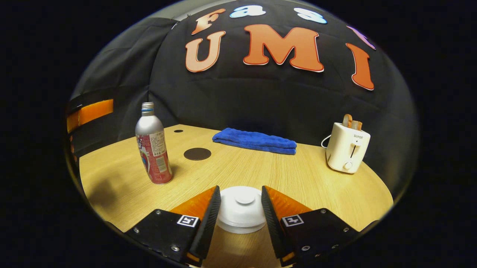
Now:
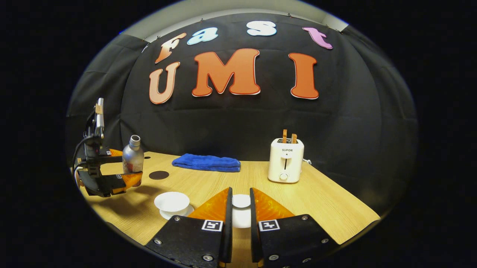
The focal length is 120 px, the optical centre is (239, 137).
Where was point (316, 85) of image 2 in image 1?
[372, 77]
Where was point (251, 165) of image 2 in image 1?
[305, 149]
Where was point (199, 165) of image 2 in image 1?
[249, 143]
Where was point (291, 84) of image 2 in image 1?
[352, 70]
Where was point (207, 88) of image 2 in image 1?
[263, 57]
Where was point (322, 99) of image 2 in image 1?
[375, 92]
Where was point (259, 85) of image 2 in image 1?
[322, 64]
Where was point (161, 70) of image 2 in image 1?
[200, 39]
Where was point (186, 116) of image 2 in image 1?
[234, 86]
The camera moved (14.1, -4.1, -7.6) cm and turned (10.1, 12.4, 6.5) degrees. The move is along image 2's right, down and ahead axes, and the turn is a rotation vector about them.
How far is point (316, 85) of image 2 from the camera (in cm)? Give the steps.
In image 1: (372, 77)
Lens distortion: too large to triangulate
Depth by eye ≈ 46.4 cm
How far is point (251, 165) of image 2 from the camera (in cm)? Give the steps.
In image 1: (305, 149)
Lens distortion: too large to triangulate
Depth by eye ≈ 63.3 cm
